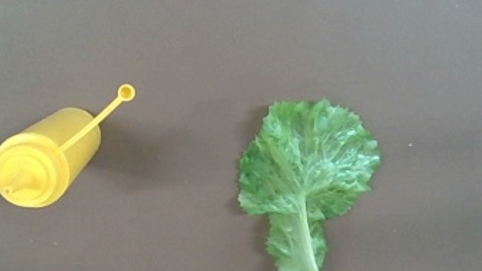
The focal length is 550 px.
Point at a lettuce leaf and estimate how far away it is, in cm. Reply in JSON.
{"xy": [312, 159], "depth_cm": 46.0}
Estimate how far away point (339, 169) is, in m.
0.463
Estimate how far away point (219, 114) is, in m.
0.466
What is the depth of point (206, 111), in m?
0.465
